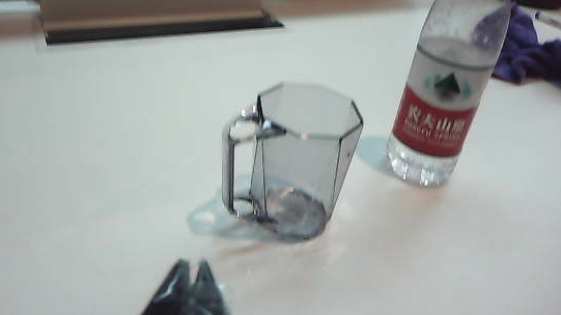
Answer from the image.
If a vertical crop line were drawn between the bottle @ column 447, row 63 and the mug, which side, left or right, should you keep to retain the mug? left
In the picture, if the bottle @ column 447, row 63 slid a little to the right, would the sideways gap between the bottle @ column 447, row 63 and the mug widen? yes
